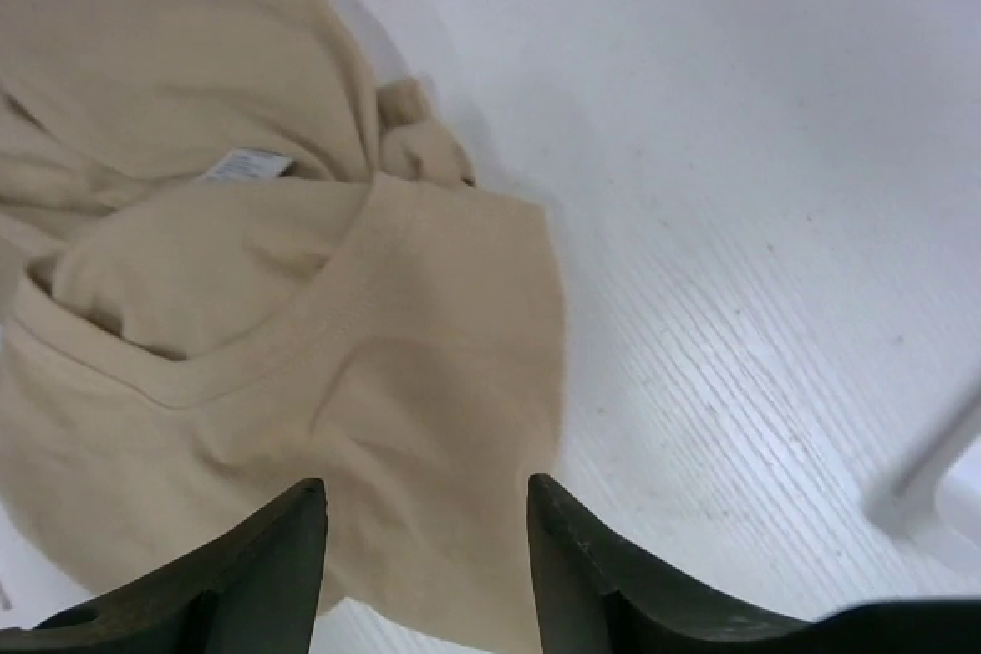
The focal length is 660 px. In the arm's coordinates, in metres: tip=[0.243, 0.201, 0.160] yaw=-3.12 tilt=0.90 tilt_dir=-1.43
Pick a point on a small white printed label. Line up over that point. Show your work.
Small white printed label: pixel (243, 166)
Where the gripper would land: (475, 462)
Gap right in the image ≈ -0.089 m
Gap up in the image ≈ 0.114 m
Image right, in the arm's axes = (cos(yaw), sin(yaw)) = (cos(-3.12), sin(-3.12)) = (-1.000, -0.022)
Image up, in the arm's axes = (-sin(yaw), cos(yaw)) = (0.022, -1.000)
Move = gap right × image right + gap up × image up = -0.089 × (-1.000, -0.022) + 0.114 × (0.022, -1.000) = (0.092, -0.112) m
Goal = tip + move = (0.243, 0.201) + (0.092, -0.112) = (0.335, 0.089) m
Length of the move = √(0.092² + (-0.112)²) = 0.145 m
Lined up before moving (within 0.02 m)? 0.145 ≥ 0.02, so no
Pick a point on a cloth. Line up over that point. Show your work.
Cloth: pixel (343, 321)
Where the gripper would land: (475, 462)
Gap right in the image ≈ -0.043 m
Gap up in the image ≈ 0.050 m
Image right, in the arm's axes = (cos(yaw), sin(yaw)) = (cos(-3.12), sin(-3.12)) = (-1.000, -0.022)
Image up, in the arm's axes = (-sin(yaw), cos(yaw)) = (0.022, -1.000)
Move = gap right × image right + gap up × image up = -0.043 × (-1.000, -0.022) + 0.050 × (0.022, -1.000) = (0.044, -0.049) m
Goal = tip + move = (0.243, 0.201) + (0.044, -0.049) = (0.287, 0.152) m
Length of the move = √(0.044² + (-0.049)²) = 0.066 m
Lined up before moving (within 0.02 m)? 0.066 ≥ 0.02, so no
